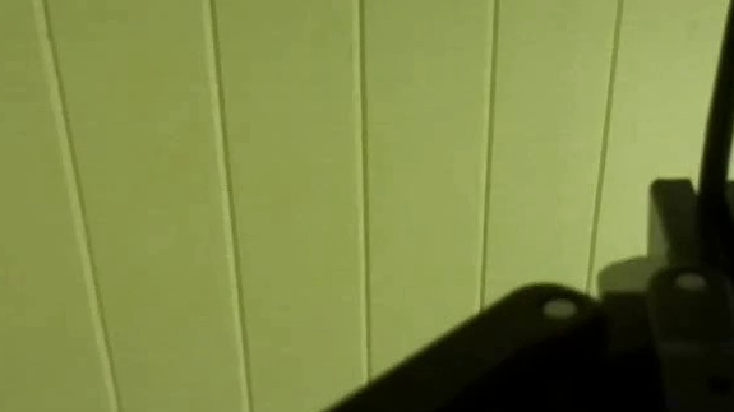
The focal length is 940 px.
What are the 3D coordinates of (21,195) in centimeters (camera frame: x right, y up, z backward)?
(-18.5, 0.8, -55.7)

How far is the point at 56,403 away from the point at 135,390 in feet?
0.148

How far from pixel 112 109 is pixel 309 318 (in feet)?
0.599

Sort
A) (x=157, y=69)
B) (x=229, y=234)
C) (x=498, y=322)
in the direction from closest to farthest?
1. (x=498, y=322)
2. (x=157, y=69)
3. (x=229, y=234)

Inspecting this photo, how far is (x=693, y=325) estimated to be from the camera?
11.2 centimetres

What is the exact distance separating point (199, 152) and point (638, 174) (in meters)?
0.274

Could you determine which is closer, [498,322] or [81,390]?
[498,322]

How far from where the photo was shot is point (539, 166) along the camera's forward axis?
588mm

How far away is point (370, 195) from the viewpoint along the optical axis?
584mm

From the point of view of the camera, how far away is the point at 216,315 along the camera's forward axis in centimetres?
61.5

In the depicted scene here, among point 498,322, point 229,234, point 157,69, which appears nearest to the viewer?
point 498,322

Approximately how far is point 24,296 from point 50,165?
8.8cm

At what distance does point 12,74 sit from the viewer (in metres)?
0.522

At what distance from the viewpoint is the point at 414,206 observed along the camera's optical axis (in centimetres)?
59.2

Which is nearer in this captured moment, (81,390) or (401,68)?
(401,68)

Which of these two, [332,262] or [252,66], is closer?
[252,66]

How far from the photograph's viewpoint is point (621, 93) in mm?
571

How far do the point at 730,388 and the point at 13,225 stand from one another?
1.724 ft

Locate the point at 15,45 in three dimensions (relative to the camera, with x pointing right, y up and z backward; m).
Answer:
(-0.176, 0.084, -0.514)

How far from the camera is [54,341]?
61.0 cm

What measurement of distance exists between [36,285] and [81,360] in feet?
0.197

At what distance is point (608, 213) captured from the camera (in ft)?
2.008

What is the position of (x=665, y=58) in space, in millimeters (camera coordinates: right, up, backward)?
(186, 92, -561)
